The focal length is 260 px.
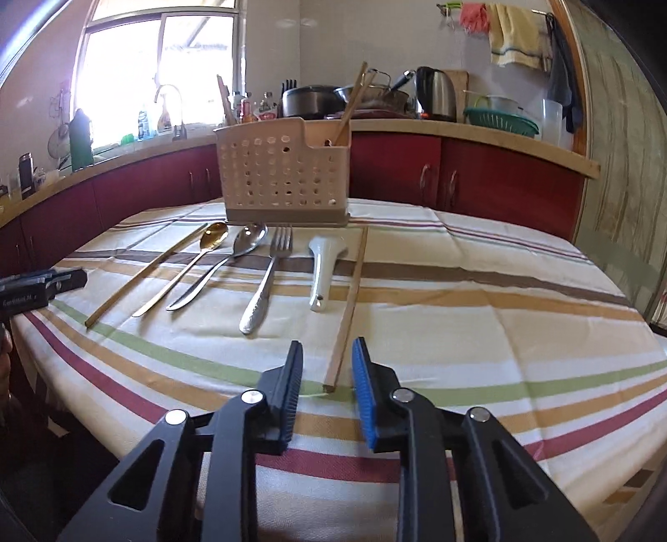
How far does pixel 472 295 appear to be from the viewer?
7.59 inches

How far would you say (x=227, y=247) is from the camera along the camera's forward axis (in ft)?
0.929

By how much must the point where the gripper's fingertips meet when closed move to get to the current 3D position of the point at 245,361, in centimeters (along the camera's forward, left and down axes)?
(1.3, 4.8, 0.8)

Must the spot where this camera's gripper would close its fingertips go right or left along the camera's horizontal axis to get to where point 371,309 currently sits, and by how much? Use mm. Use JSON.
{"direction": "right", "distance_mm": 32}

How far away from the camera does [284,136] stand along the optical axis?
0.276 m

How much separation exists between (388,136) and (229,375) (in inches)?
28.98

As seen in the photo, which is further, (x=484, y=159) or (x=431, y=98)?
(x=431, y=98)

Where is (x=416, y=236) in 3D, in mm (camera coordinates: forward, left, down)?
(302, -114, -61)

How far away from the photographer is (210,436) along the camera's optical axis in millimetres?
61

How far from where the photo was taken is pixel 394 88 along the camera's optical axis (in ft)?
2.331

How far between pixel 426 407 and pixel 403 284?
0.492 ft

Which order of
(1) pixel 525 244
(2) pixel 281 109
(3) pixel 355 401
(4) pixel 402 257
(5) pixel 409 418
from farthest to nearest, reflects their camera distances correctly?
(2) pixel 281 109 → (1) pixel 525 244 → (4) pixel 402 257 → (3) pixel 355 401 → (5) pixel 409 418

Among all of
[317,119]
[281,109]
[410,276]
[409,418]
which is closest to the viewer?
[409,418]

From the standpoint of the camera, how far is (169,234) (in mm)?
345

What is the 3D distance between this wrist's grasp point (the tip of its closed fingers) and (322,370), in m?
0.013

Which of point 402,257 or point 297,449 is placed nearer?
point 297,449

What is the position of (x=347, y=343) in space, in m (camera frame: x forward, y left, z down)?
(0.154, -0.013, 0.036)

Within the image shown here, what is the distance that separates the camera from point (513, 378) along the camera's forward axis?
11.8cm

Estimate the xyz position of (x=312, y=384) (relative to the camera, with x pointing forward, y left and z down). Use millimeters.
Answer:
(129, 7, 52)

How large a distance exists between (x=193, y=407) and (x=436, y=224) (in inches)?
14.25

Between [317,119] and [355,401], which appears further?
[317,119]

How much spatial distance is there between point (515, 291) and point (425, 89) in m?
0.765

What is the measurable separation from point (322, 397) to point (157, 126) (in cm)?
160.9

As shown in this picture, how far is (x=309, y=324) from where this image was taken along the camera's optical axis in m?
0.170

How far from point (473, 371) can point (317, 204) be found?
0.271 metres

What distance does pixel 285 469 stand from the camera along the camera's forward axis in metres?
0.088

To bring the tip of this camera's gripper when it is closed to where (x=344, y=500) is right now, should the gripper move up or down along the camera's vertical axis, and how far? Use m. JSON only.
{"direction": "down", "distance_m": 0.049}
